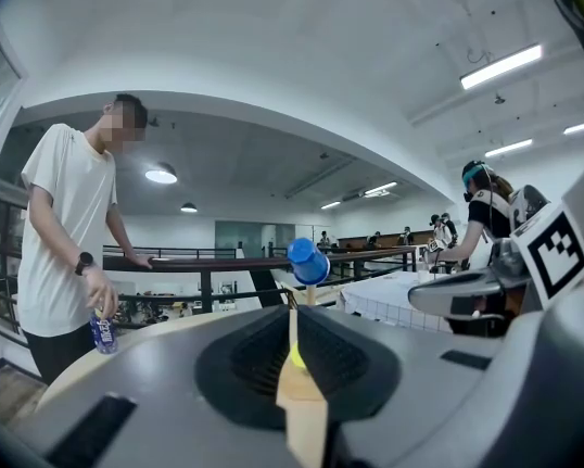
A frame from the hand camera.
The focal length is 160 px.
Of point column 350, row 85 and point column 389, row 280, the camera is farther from point column 350, row 85.
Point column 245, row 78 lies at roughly 1.0 m from the camera.
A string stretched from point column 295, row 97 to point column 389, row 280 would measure 1.9 m.
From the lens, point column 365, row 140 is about 1.6 m away.
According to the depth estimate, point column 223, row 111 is 1.1 m from the camera.
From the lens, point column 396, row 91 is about 2.0 m away.
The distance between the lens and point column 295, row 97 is 1.3 m.
